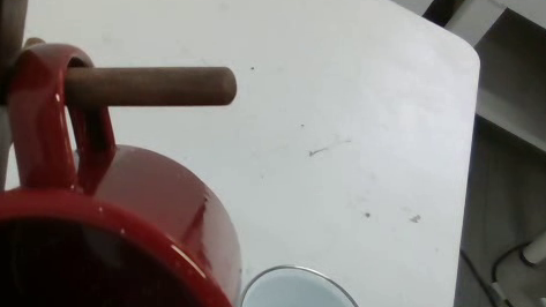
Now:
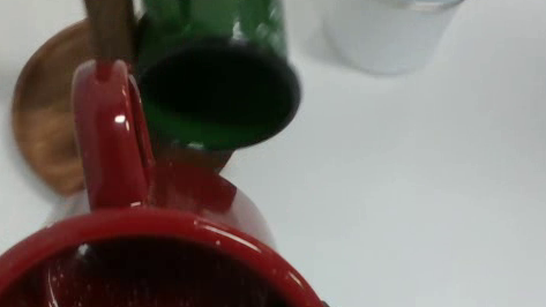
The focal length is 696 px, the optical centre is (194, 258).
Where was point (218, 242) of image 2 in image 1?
moved
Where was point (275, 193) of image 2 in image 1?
out of view
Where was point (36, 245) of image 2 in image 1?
moved
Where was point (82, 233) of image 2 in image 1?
moved
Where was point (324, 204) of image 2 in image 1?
out of view
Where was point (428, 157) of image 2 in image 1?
out of view
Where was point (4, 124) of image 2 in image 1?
out of view
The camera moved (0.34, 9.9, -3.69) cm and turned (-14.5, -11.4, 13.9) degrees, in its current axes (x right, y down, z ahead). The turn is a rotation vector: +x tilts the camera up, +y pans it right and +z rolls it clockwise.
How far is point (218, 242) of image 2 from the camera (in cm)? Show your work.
Match in image 1: it moved, so can't triangulate
Depth ≈ 14.3 cm
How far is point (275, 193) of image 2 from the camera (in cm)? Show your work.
Match in image 1: out of view, so can't triangulate
Depth ≈ 44.0 cm
